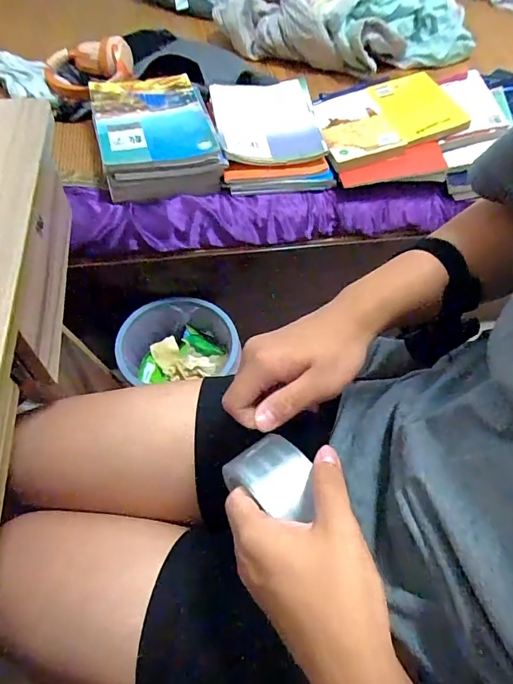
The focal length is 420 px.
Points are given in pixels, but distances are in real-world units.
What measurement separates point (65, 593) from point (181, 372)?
56.7 cm

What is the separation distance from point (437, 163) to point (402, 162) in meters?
0.092

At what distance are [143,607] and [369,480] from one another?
0.220 metres

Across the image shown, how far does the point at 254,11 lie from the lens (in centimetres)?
105.9

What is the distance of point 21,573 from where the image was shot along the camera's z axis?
34.8 centimetres

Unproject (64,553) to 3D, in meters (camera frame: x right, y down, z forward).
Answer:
(-0.168, 0.185, 0.365)

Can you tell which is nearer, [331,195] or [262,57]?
[331,195]

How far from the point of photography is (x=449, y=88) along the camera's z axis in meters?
0.938

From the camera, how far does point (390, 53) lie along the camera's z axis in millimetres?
1188

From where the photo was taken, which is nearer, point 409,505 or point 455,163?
point 409,505

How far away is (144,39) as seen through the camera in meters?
0.905

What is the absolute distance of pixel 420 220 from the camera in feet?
2.893

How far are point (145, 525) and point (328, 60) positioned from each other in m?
1.229

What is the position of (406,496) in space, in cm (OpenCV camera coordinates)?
(11.0, 11.3, 30.4)

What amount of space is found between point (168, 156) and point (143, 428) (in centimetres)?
54.0

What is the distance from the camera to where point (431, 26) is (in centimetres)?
120.9

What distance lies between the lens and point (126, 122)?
804 mm

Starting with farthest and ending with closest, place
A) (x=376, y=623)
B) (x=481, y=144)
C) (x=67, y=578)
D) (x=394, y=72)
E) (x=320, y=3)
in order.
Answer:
1. (x=394, y=72)
2. (x=320, y=3)
3. (x=481, y=144)
4. (x=67, y=578)
5. (x=376, y=623)

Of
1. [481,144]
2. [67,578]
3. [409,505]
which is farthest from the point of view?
[481,144]

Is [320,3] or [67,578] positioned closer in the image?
[67,578]

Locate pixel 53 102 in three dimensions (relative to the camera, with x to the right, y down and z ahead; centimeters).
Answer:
(-42.6, -50.3, 87.7)

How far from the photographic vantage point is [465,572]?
0.258m

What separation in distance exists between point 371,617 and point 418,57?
148.0cm
